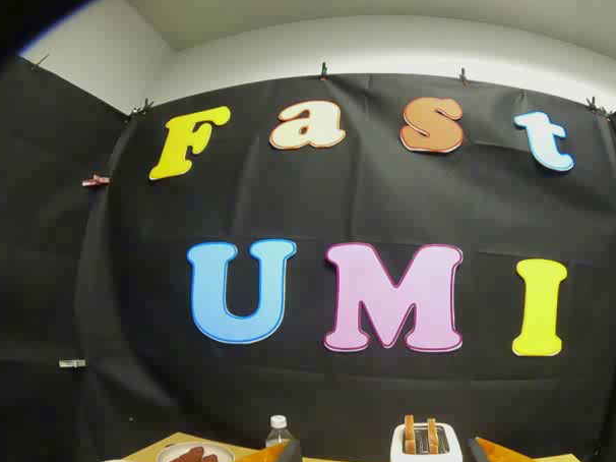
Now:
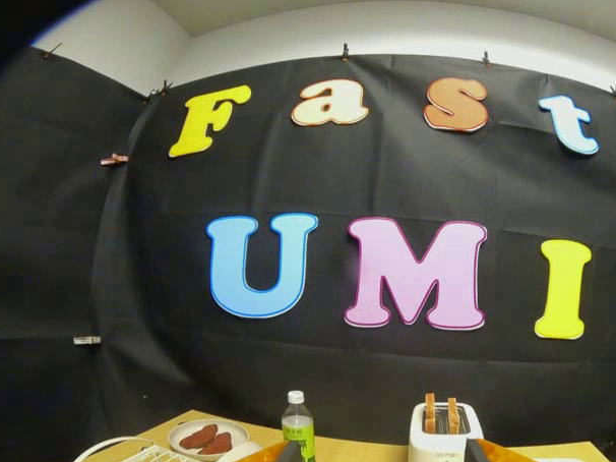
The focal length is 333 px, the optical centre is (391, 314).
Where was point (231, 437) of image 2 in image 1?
[217, 459]
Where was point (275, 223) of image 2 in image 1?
[254, 249]
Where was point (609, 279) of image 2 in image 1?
[585, 295]
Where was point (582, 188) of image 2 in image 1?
[558, 205]
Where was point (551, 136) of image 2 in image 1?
[526, 154]
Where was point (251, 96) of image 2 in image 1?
[230, 117]
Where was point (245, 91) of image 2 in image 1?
[224, 112]
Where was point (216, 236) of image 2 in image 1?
[196, 262]
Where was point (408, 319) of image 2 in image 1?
[386, 342]
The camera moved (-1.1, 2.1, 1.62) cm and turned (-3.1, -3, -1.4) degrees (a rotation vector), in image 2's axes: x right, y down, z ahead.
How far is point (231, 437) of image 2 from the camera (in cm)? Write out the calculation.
In image 1: (217, 459)
Lens distortion: too large to triangulate
Depth by eye ≈ 67.3 cm
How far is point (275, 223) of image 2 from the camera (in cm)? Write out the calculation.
In image 1: (254, 249)
Lens distortion: too large to triangulate
Depth by eye ≈ 81.1 cm
